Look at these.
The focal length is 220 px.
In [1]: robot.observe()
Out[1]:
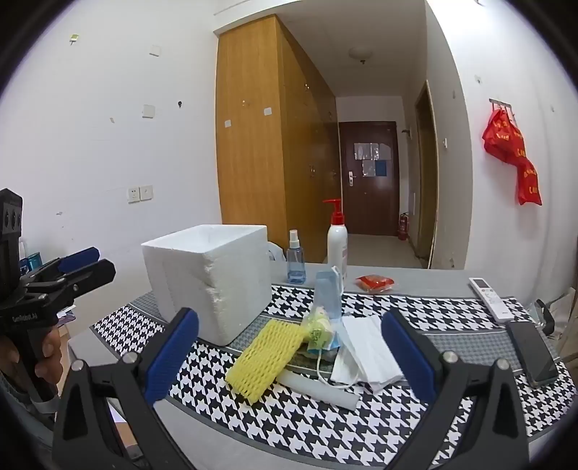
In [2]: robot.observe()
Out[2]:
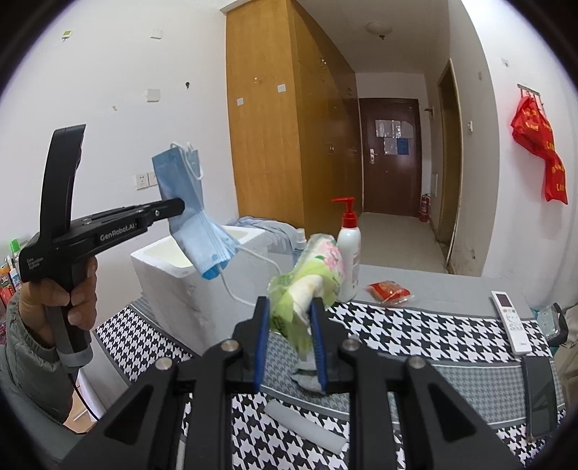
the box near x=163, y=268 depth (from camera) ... 9.9 inches
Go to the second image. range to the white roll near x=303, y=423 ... 7.6 inches
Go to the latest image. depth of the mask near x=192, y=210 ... 8.9 inches
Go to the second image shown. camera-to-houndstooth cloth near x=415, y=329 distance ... 12.5 inches
